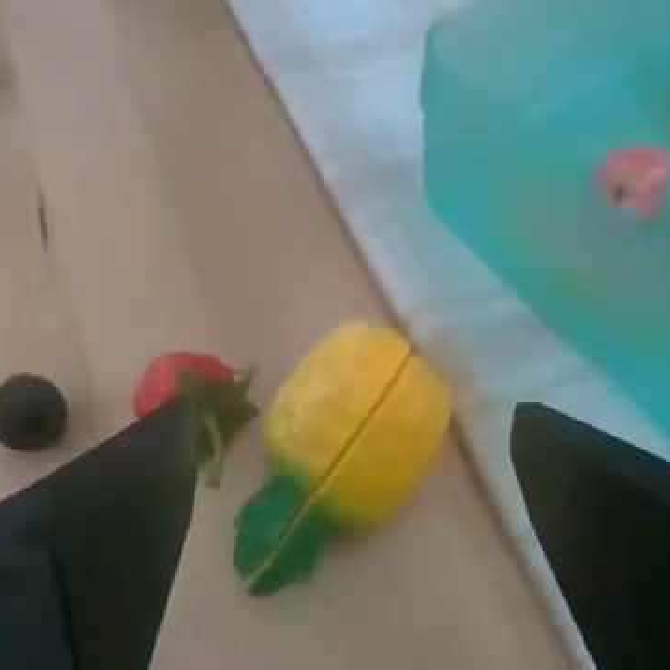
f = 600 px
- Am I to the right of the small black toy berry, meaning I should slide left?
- Yes
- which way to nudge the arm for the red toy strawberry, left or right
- Left
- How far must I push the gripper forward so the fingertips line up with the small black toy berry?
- 6.8 cm
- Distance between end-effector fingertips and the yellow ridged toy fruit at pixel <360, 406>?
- 4.9 cm
